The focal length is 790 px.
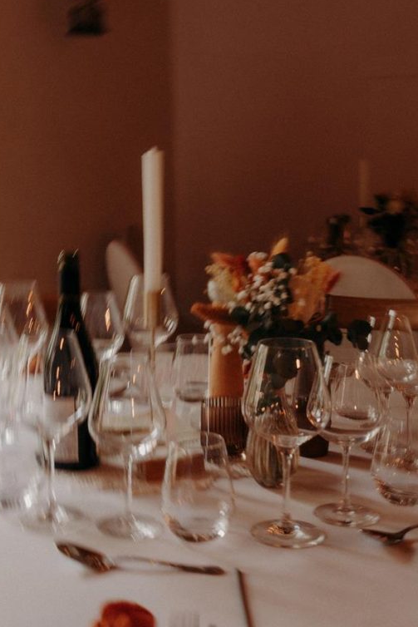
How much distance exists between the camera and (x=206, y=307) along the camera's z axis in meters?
1.32

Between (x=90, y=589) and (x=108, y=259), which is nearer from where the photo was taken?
(x=90, y=589)

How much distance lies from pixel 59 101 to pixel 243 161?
5.09 feet

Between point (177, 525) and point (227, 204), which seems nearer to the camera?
point (177, 525)

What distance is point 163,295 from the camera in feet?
5.40

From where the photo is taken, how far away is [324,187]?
16.5 feet

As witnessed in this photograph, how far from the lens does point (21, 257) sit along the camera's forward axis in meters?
3.55

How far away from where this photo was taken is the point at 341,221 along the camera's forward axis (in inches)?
168

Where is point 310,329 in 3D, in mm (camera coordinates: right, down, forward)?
(159, 26, 1237)

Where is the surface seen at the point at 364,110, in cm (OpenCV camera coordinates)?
(96, -125, 492)

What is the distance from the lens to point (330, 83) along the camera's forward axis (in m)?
4.92

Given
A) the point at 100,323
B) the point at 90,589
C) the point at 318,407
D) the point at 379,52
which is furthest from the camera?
the point at 379,52

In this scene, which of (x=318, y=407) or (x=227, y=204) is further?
(x=227, y=204)

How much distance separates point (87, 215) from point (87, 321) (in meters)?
2.65

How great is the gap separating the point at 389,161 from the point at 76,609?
4.51 metres

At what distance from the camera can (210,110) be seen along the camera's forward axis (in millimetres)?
4921

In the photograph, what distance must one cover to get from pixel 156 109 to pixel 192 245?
2.90ft

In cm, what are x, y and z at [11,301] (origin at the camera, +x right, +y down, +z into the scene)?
(-40, -2, 158)

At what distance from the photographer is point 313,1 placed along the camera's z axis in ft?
15.8

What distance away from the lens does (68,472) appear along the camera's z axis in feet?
3.99

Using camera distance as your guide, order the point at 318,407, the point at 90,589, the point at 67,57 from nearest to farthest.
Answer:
1. the point at 90,589
2. the point at 318,407
3. the point at 67,57

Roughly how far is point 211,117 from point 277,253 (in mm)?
3812

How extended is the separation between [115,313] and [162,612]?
806 millimetres
